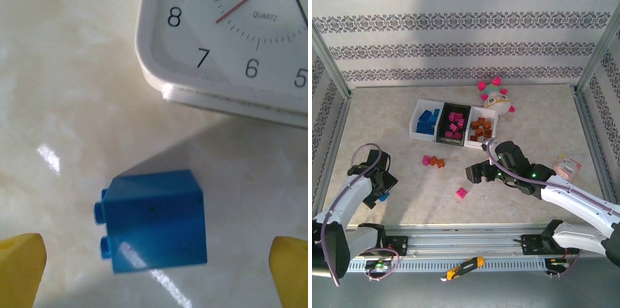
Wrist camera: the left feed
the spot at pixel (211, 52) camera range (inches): 3.5
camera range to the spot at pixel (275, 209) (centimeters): 13.1
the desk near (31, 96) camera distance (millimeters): 117
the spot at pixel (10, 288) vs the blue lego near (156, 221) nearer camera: spot at pixel (10, 288)
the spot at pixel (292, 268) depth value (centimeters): 7.9
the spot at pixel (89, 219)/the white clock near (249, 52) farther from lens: spot at pixel (89, 219)
